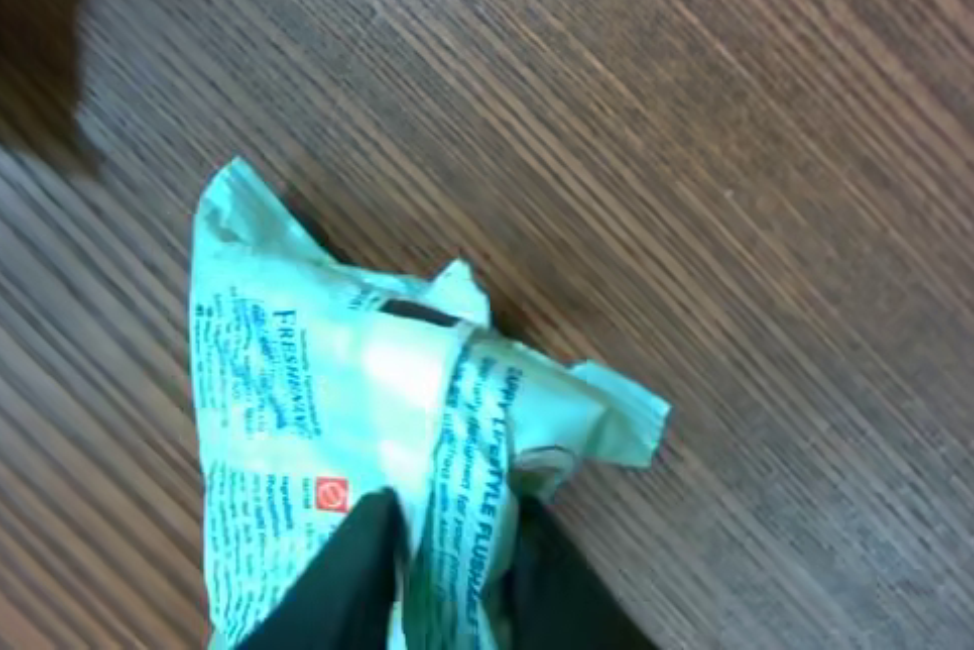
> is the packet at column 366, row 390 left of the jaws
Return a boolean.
true
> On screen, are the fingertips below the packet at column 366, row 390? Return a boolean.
true
